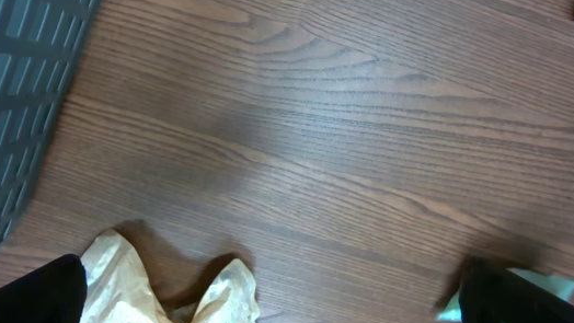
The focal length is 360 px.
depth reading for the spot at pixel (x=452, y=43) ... 35.8 centimeters
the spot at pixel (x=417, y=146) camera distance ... 37.3 centimeters
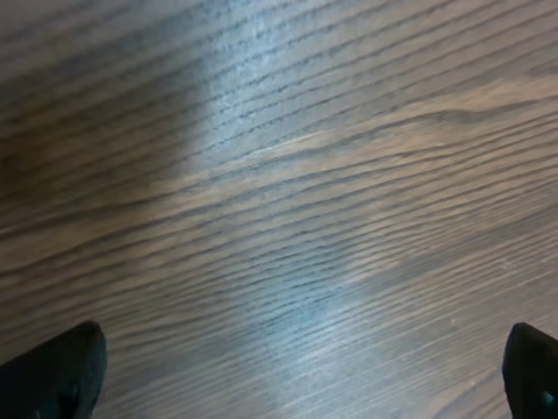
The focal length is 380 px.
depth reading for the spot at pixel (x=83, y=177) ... 13.7 centimeters
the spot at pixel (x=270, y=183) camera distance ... 15.3 centimeters
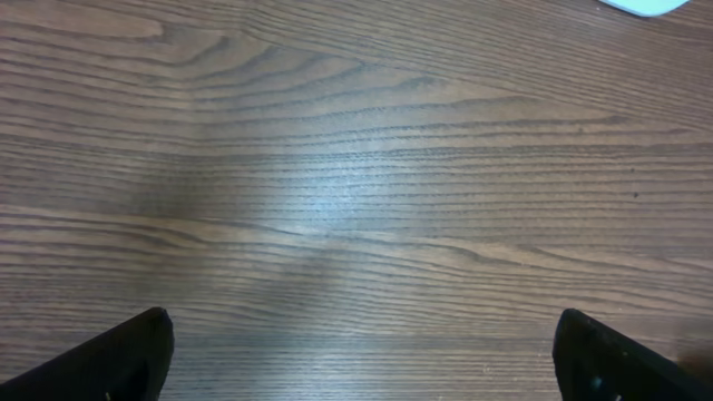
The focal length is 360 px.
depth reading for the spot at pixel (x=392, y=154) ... 26.2 centimeters
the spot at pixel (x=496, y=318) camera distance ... 28.0 centimeters
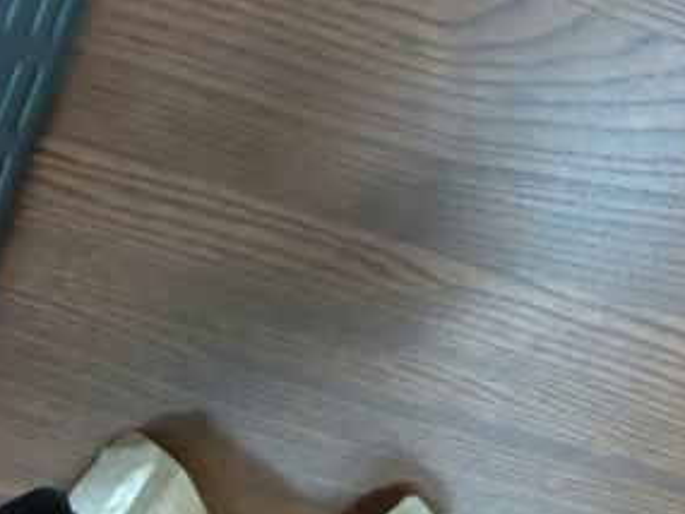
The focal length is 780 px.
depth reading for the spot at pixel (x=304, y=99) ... 35.2 centimeters
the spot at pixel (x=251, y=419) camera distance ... 37.6 centimeters
